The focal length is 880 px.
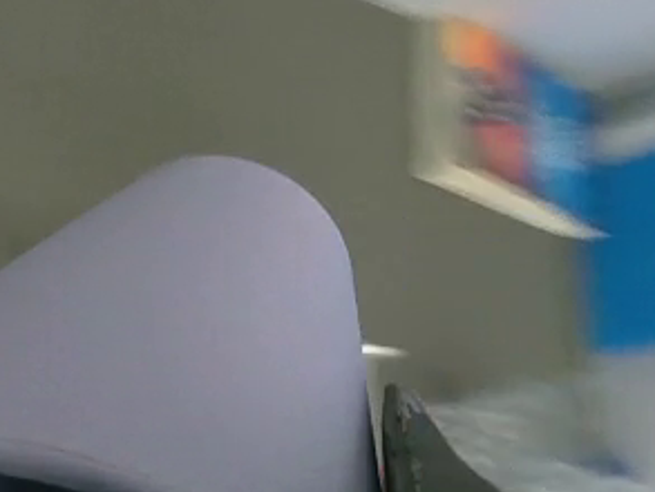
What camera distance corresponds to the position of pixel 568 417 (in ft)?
2.574

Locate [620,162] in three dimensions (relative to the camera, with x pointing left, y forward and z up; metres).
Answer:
(-0.296, 0.881, 0.084)

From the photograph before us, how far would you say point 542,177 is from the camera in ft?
2.542

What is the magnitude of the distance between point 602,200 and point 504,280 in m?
0.156

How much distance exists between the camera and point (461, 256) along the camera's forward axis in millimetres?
725

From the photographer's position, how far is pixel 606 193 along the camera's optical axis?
842 mm

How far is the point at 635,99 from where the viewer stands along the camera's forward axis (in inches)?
35.19

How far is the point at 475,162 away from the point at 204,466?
0.657 metres

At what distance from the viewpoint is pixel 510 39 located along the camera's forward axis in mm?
782

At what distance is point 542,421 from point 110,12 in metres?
0.486

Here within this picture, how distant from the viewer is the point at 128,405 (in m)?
0.079

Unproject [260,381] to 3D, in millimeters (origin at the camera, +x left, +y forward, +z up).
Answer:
(7, 96, -15)

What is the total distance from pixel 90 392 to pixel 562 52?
2.631ft

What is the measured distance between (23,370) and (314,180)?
0.555 m

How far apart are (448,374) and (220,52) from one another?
0.987 feet

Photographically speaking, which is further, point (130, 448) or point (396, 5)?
point (396, 5)

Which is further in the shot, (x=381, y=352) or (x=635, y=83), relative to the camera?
(x=635, y=83)

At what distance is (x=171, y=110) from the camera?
1.841 feet

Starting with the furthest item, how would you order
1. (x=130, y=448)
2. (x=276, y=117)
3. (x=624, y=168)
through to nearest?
(x=624, y=168) → (x=276, y=117) → (x=130, y=448)

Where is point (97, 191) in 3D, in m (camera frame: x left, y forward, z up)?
(0.135, 0.517, 0.032)

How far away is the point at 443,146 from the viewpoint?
716 mm

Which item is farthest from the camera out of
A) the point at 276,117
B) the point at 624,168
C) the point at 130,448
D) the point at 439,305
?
the point at 624,168

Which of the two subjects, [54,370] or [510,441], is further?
[510,441]
